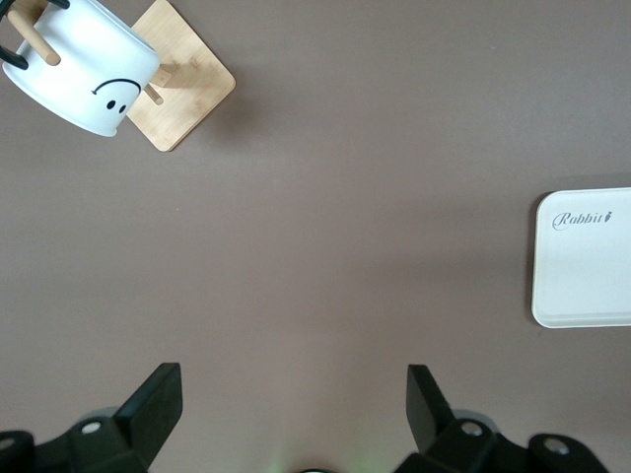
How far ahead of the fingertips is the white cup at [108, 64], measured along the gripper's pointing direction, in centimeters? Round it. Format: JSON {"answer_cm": 16}
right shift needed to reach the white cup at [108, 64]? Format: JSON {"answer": false}
